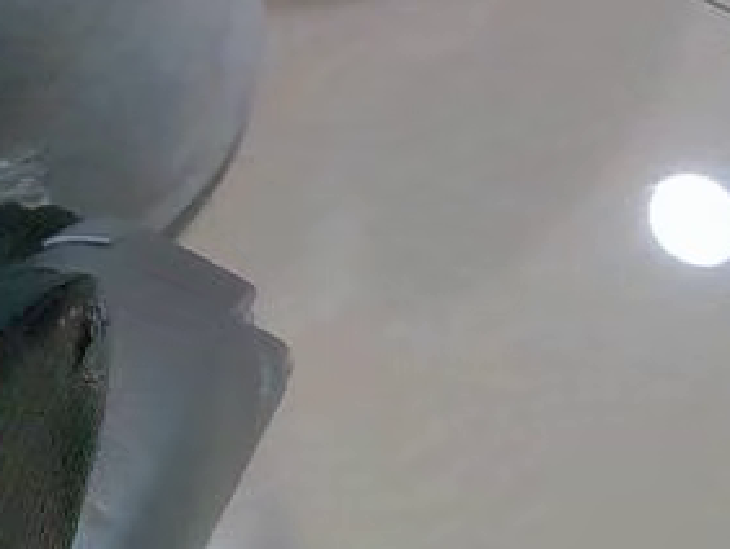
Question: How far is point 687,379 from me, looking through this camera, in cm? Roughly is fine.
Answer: 59

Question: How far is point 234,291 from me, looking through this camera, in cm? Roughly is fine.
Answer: 25

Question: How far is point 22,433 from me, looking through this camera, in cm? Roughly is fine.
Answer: 8

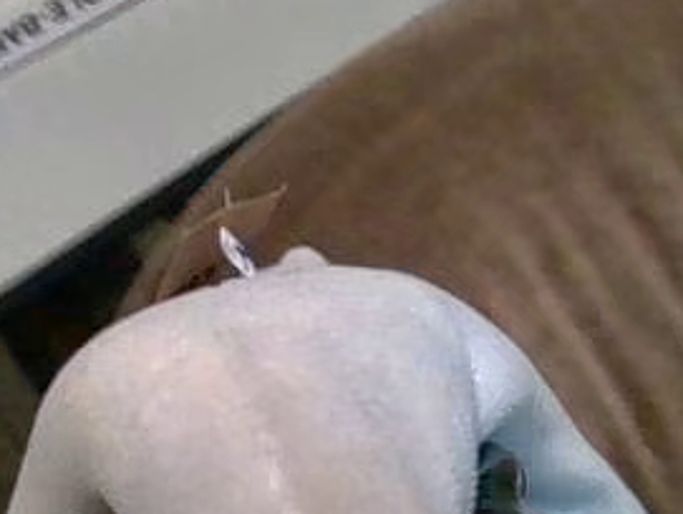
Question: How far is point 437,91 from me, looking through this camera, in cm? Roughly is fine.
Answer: 62

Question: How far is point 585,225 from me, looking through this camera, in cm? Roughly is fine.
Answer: 60

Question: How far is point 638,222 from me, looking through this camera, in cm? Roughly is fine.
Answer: 60

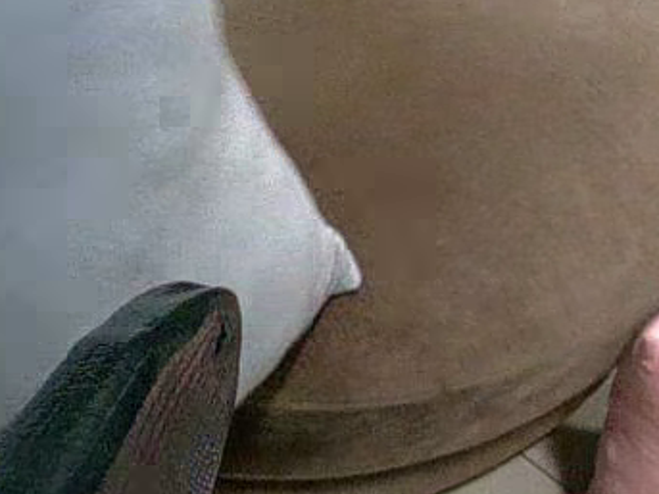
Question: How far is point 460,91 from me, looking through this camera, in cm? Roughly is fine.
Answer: 61

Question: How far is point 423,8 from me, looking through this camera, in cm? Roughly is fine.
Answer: 69

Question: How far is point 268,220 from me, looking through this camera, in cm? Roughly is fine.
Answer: 40

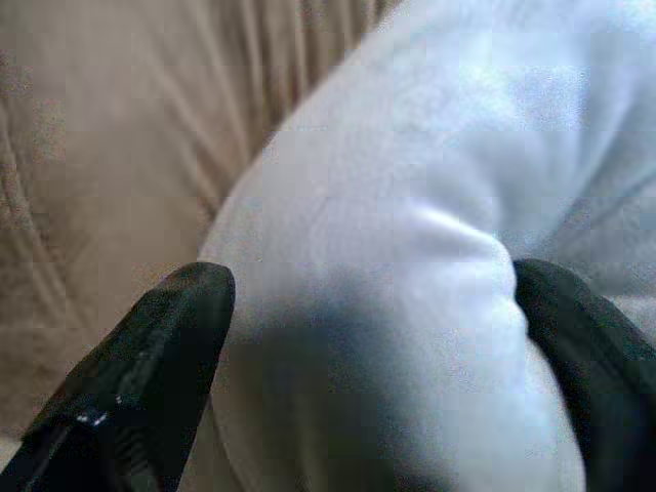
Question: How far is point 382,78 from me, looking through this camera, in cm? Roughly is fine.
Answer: 10

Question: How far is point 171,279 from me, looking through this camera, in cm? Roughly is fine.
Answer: 9

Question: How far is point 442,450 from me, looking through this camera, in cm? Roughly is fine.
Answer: 7

